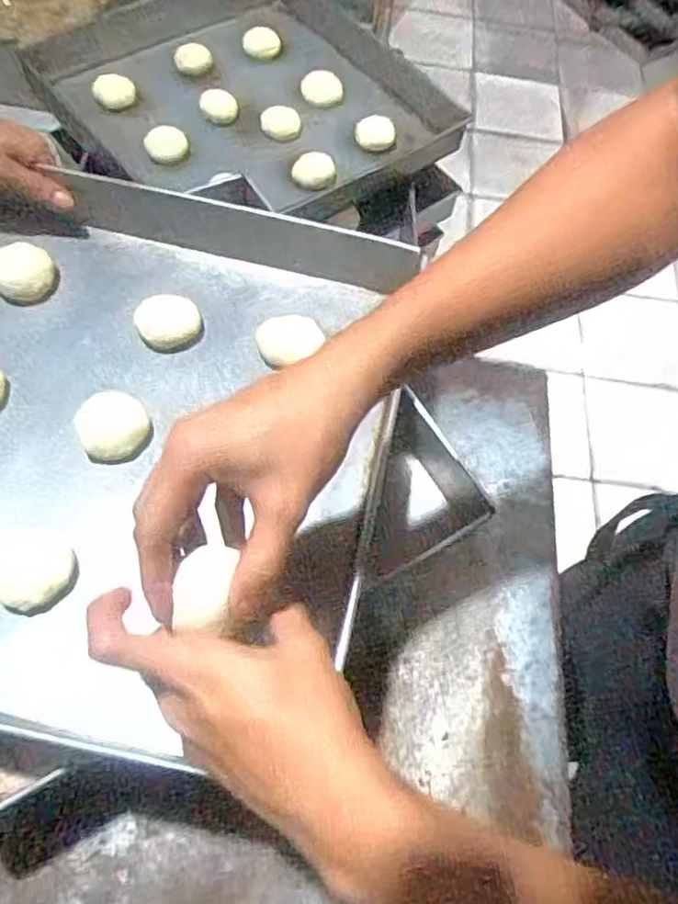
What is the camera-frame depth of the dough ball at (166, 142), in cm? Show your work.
Edge pixels: (143, 144), (189, 144)
Physical span across the line of sight ≈ 6.3 cm
Span in the image = 189 - 143 = 46 px
Focal length ≈ 660 px
Distance = focal length · physical span / span in the image = 660 · 6.3 / 46 = 90.4 cm
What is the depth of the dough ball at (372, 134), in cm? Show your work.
Edge pixels: (354, 133), (396, 133)
Physical span across the line of sight ≈ 6.0 cm
Span in the image = 396 - 354 = 42 px
Distance = focal length · physical span / span in the image = 660 · 6.0 / 42 = 94.3 cm
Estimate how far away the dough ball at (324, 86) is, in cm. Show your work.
Edge pixels: (299, 88), (343, 88)
Physical span across the line of sight ≈ 6.6 cm
Span in the image = 343 - 299 = 44 px
Distance = focal length · physical span / span in the image = 660 · 6.6 / 44 = 99.0 cm
